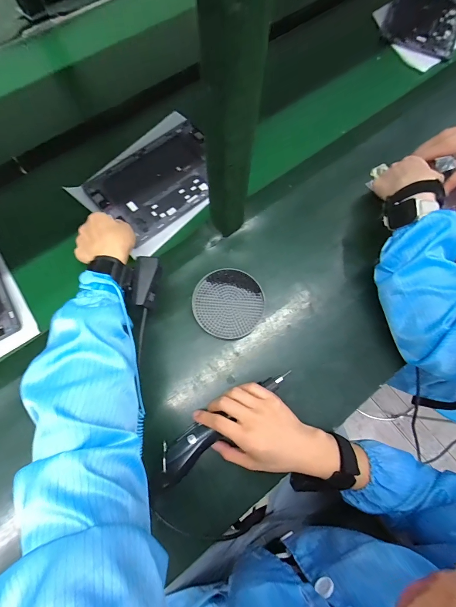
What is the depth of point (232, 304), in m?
0.450
